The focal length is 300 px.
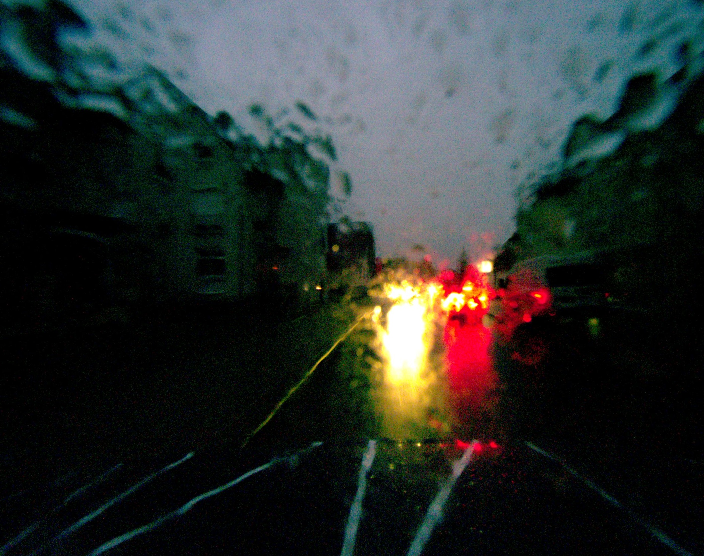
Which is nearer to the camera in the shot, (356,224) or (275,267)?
(275,267)

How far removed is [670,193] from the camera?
32.7ft

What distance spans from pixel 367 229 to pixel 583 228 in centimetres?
2230

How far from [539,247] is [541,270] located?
12.7 metres

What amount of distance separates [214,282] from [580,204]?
20.5 meters

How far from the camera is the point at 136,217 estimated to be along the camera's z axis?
18.1 metres

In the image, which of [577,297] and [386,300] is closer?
[577,297]

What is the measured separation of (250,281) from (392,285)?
31.6 metres

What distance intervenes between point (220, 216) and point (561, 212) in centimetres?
2004

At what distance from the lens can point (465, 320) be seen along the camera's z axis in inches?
543

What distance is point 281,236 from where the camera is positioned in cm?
1989

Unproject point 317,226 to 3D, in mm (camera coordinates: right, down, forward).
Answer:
(-2636, -3939, 23586)

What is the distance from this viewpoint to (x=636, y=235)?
1152 cm

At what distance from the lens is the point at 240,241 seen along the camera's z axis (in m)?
17.1

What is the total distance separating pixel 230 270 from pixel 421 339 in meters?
12.1

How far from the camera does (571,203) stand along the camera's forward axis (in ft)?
54.7

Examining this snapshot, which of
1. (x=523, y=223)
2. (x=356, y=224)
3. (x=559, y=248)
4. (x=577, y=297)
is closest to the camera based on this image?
(x=577, y=297)

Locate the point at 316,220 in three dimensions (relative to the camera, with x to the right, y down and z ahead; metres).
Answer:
(-2.64, -4.34, 23.40)

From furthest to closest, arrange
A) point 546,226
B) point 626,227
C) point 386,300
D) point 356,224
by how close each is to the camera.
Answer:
point 356,224, point 386,300, point 546,226, point 626,227

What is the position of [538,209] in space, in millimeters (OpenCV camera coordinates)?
(13421, -4914, 21175)

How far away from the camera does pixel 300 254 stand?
64.8ft

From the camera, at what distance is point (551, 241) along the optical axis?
19.3 meters

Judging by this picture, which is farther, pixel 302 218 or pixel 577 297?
pixel 302 218
